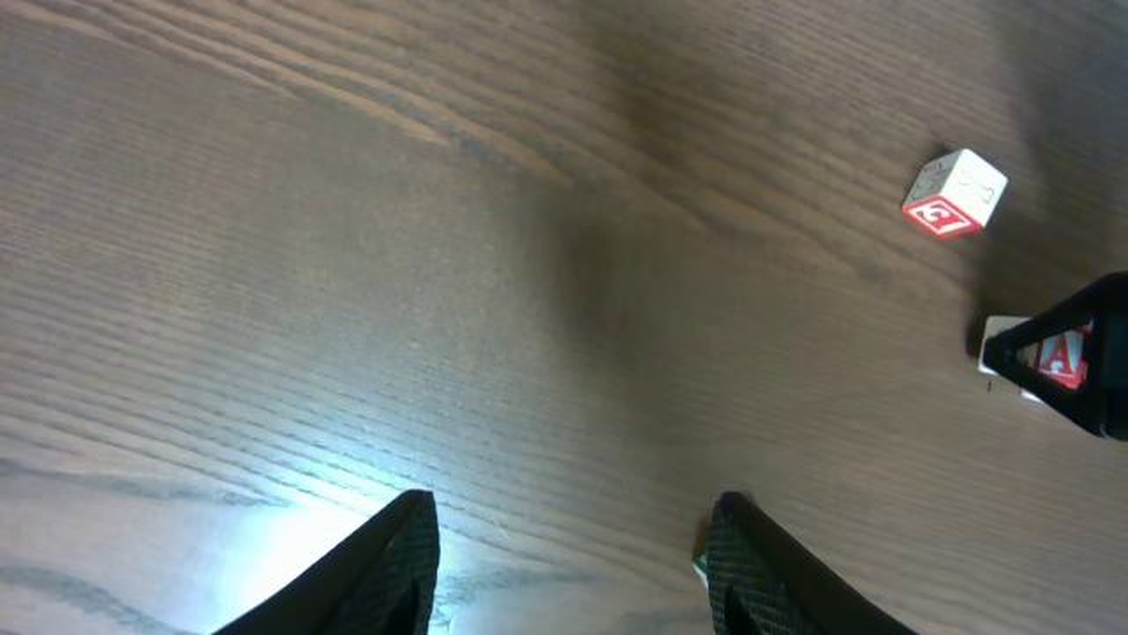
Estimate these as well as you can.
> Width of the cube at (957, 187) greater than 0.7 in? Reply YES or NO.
YES.
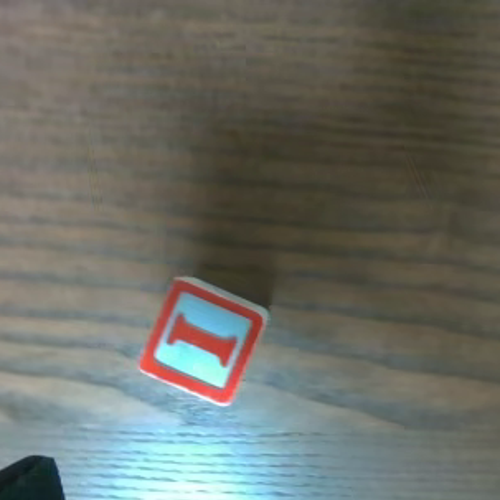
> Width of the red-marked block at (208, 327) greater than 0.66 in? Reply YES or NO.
YES.
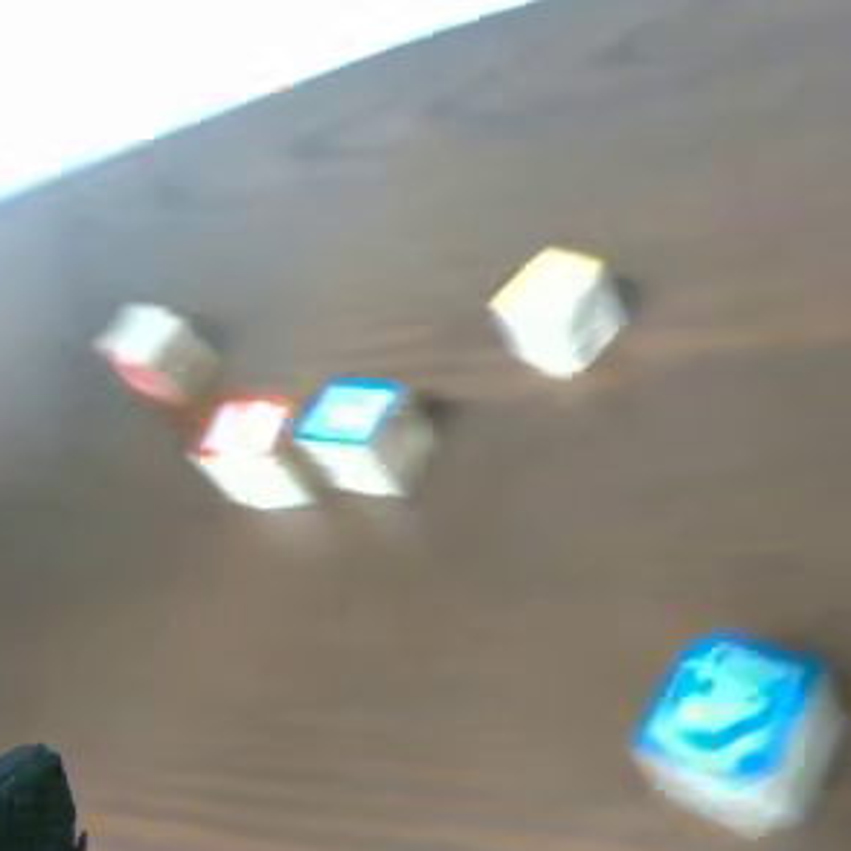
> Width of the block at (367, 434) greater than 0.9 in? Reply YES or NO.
YES.
